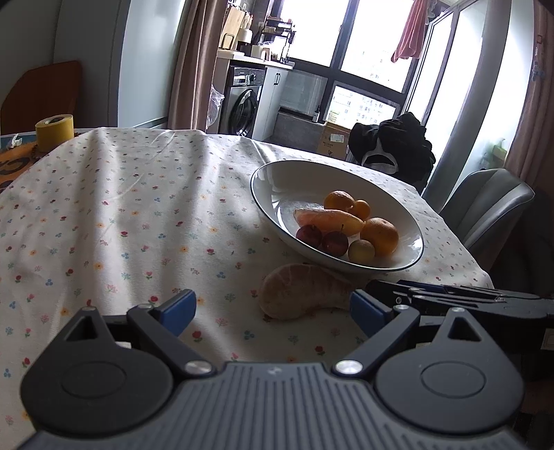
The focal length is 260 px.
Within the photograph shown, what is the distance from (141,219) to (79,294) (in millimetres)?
103

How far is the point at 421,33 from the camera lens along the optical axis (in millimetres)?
1249

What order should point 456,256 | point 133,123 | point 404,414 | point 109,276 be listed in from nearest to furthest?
point 404,414 → point 109,276 → point 456,256 → point 133,123

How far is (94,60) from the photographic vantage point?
61.3 cm

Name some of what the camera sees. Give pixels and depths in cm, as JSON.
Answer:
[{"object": "table", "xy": [104, 215], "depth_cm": 20.7}, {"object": "peeled pomelo chunk", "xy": [305, 294], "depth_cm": 18.9}]

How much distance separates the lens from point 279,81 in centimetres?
221.9

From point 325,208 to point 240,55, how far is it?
1508mm

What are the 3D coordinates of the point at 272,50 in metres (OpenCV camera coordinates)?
(-0.005, -1.858, 2.169)

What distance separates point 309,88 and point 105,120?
2.320 metres

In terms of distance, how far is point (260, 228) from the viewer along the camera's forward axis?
0.263 metres

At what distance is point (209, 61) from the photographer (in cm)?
100.6

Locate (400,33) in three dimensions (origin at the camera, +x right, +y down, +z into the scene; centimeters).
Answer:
(127.8, -198.6, 176.4)

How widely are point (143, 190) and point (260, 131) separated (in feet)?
7.335

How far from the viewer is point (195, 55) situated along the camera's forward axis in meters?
0.910

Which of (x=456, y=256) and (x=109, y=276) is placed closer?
(x=109, y=276)

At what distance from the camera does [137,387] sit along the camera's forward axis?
0.156ft

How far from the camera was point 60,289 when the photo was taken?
0.473 feet

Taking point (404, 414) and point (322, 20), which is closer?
point (404, 414)
